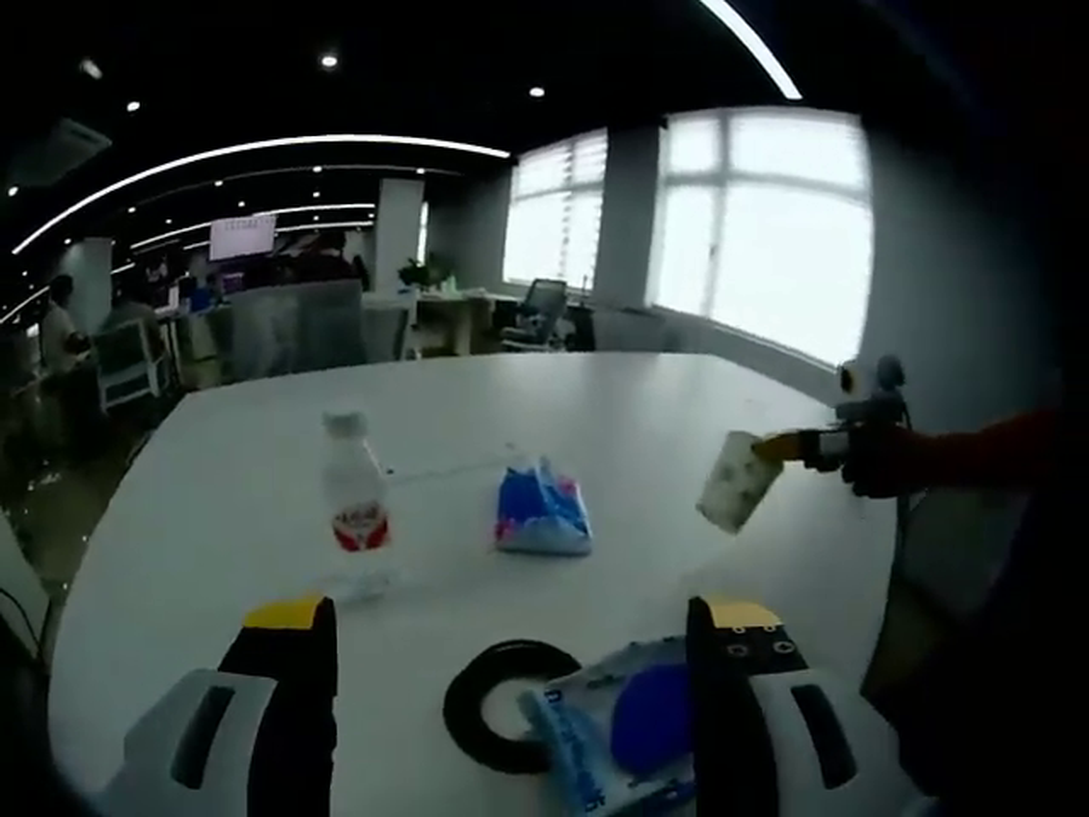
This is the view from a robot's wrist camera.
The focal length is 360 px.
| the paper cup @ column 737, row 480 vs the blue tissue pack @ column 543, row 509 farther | The blue tissue pack |
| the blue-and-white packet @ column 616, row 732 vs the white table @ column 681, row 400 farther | The white table |
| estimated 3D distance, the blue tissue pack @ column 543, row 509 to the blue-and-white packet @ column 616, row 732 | 25 centimeters |
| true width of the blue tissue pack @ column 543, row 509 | 10 centimeters |
